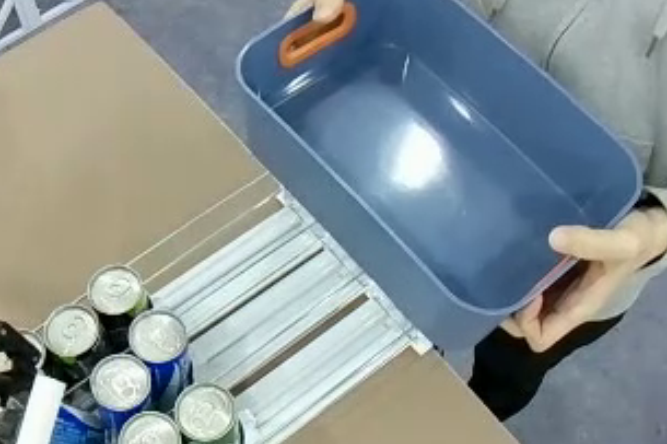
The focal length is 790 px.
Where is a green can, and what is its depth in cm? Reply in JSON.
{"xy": [204, 412], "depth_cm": 64.8}
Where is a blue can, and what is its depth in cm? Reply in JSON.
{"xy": [121, 386], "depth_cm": 65.9}
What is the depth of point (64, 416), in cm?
64.2
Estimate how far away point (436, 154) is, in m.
0.683
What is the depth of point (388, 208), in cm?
66.9
